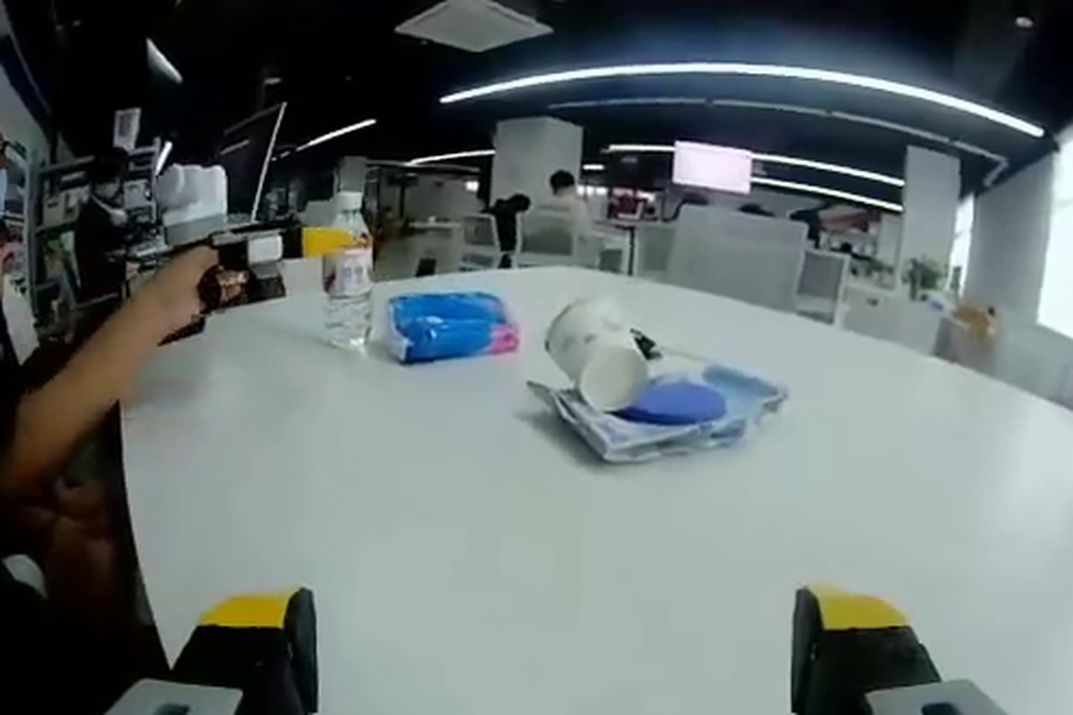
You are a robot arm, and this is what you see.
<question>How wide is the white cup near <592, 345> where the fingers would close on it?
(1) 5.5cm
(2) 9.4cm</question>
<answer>(1)</answer>
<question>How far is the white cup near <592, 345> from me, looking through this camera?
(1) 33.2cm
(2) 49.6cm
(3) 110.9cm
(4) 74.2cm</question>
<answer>(1)</answer>
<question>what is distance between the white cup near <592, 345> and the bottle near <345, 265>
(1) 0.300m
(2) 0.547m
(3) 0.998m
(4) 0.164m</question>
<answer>(1)</answer>
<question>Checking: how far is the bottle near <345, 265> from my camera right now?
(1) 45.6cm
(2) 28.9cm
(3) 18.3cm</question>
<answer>(1)</answer>
